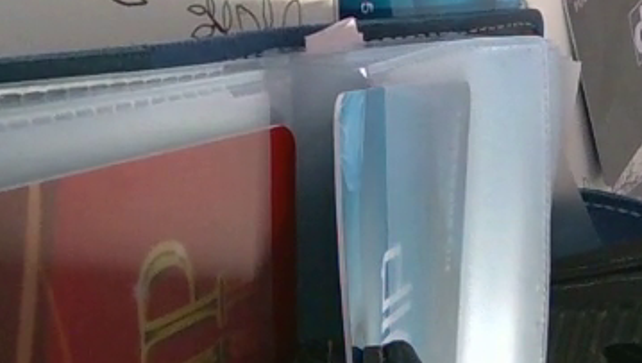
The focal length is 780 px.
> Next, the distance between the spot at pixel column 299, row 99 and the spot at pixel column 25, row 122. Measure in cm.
3.3 cm or so.
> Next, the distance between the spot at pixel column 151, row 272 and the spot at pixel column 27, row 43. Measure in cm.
2.9 cm or so.
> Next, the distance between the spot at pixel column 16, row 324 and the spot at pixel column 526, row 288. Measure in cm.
9.7 cm or so.
